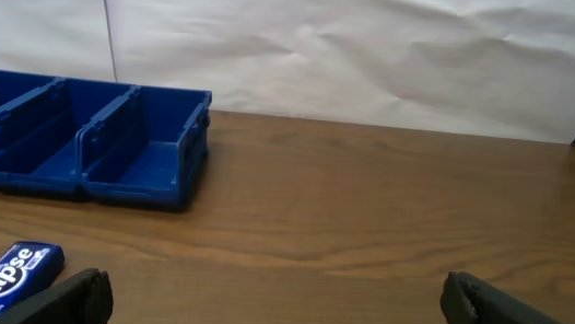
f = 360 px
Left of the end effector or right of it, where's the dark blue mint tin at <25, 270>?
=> Left
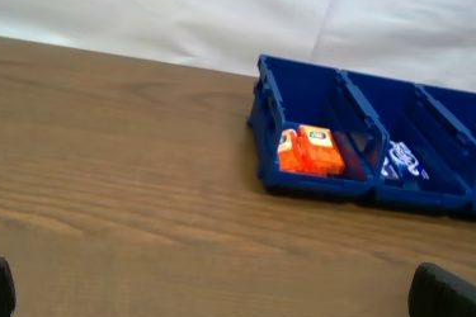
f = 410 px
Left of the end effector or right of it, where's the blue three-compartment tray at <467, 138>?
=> Right
